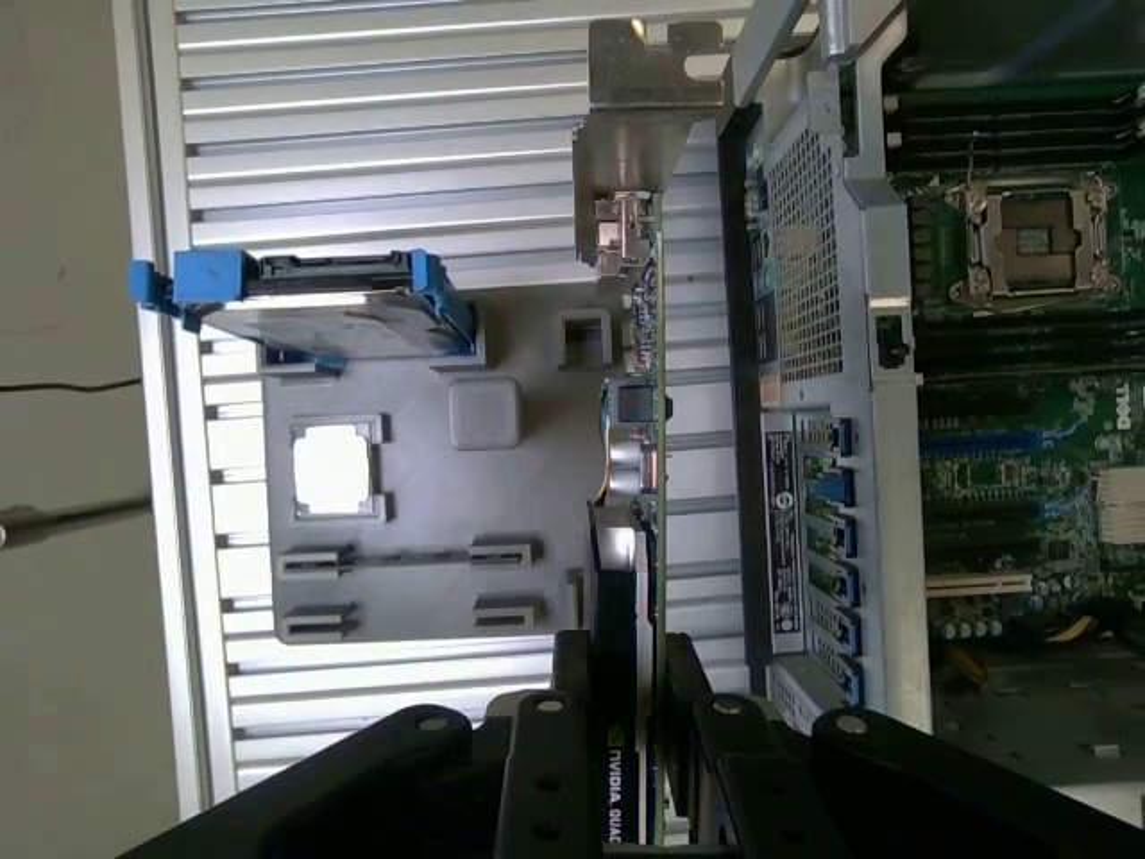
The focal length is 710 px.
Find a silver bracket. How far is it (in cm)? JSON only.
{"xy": [646, 106], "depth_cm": 13.1}
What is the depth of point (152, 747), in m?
1.289
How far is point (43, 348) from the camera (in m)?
1.255
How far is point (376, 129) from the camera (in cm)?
42.6
